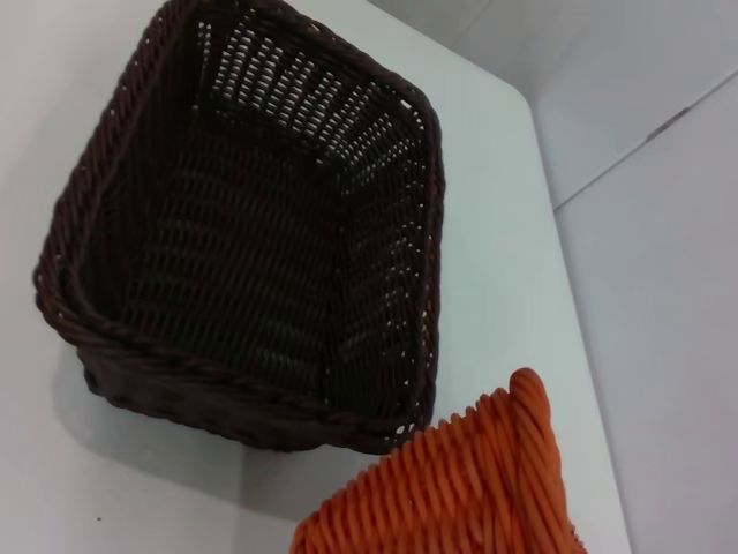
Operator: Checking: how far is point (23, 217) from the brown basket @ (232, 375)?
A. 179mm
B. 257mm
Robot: A.
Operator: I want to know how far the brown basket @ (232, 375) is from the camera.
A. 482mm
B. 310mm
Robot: B.
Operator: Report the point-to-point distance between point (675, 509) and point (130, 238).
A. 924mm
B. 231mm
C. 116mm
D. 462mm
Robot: D.
